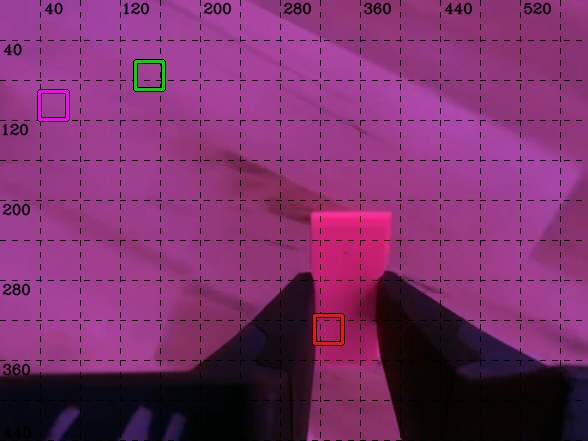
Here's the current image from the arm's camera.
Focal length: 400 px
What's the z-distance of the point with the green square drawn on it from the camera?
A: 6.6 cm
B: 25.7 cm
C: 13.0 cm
C
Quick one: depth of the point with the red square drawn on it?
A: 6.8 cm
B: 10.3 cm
B
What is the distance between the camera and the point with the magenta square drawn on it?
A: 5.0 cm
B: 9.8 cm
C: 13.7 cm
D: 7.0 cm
C
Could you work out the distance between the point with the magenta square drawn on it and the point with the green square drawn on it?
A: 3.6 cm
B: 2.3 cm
A
